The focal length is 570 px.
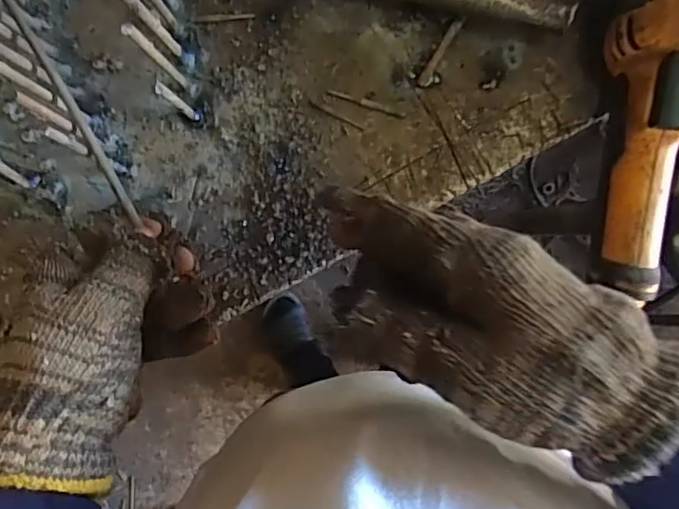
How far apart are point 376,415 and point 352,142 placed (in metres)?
0.171

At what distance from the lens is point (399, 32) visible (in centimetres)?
37.1

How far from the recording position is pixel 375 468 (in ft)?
0.868

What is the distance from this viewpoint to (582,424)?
0.764ft

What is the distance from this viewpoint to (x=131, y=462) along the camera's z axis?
48.92 inches

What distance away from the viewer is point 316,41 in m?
0.370

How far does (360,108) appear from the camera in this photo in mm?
368

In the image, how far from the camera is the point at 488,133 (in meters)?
0.370

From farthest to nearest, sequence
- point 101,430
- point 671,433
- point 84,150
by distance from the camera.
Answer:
point 84,150 → point 101,430 → point 671,433

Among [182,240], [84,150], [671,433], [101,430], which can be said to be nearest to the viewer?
[671,433]

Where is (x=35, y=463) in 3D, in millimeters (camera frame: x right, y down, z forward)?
(-141, 97, 242)

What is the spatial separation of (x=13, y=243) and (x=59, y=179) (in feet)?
0.179

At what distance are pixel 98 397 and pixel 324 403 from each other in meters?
0.134

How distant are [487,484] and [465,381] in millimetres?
71

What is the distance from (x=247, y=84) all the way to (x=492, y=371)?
23.8 centimetres

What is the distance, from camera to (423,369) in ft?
0.801

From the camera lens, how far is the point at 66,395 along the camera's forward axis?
0.832 feet

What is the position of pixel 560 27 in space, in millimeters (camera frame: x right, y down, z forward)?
(120, -126, 339)

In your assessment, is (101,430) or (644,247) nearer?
(101,430)

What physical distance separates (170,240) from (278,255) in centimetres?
7.0

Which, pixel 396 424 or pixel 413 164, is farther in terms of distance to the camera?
pixel 413 164

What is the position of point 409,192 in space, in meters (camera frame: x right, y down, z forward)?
(0.042, -0.039, 0.368)
